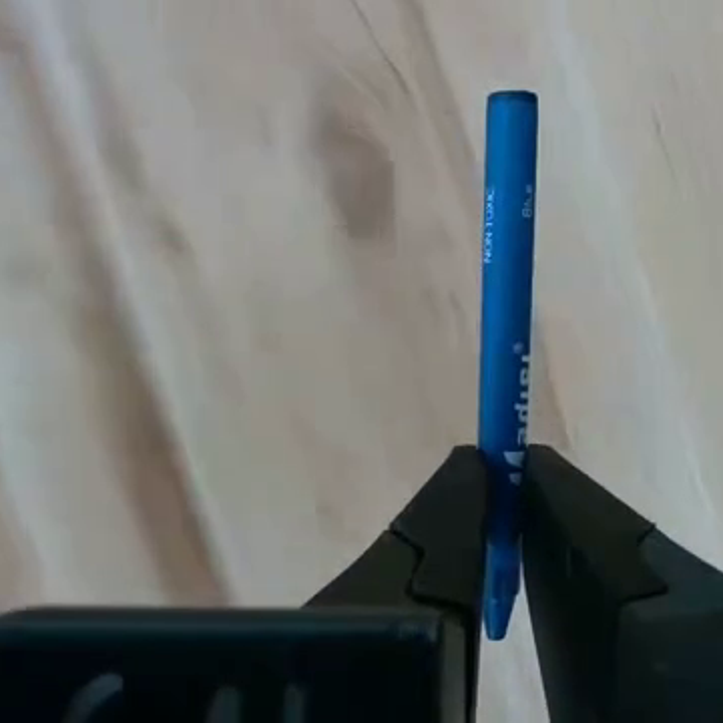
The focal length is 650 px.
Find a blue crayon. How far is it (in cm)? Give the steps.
Location: (503, 302)
Opposite edges: (497, 639), (512, 91)
Span in the image = sqrt((512 - 497)^2 + (639 - 91)^2) = 548 px
True span ≈ 7.7 cm
Depth = focal length * true span / span in the image = 650 * 7.7 / 548 = 9.1 cm
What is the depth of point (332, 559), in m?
0.172
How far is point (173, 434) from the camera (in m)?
0.166
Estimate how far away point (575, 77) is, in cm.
17.4
